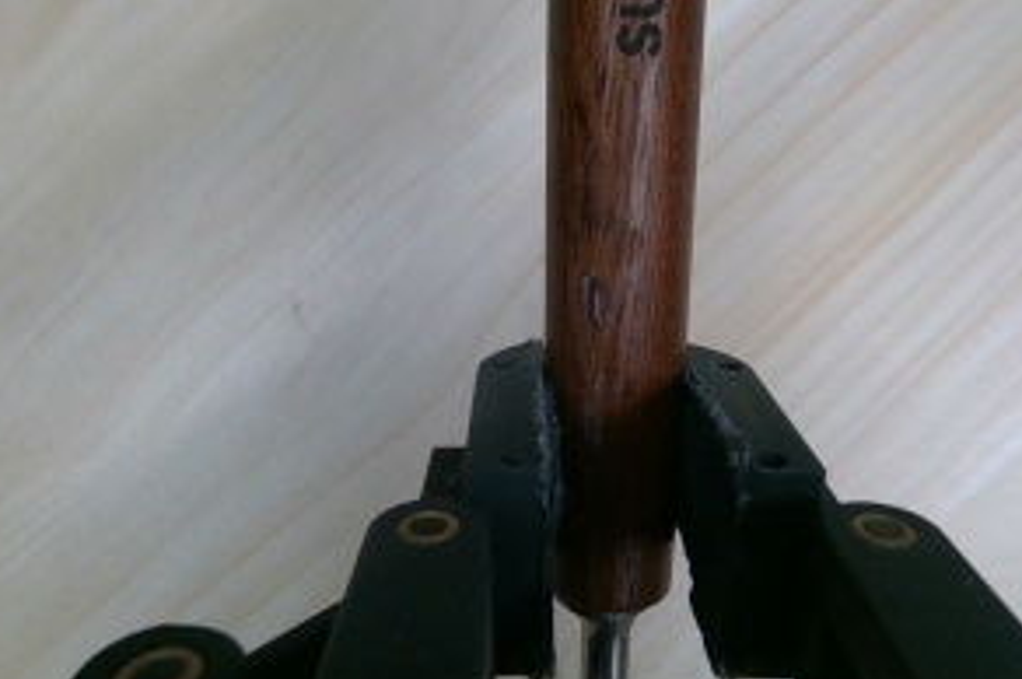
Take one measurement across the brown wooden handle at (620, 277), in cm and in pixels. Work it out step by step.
True size ≈ 1.7 cm
Opposite edges: (549, 275), (689, 279)
Apparent size = √((689 - 549)² + (279 - 275)²) = 140 px
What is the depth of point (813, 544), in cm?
7.5
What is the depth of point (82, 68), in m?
0.17
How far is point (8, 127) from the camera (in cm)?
16.7
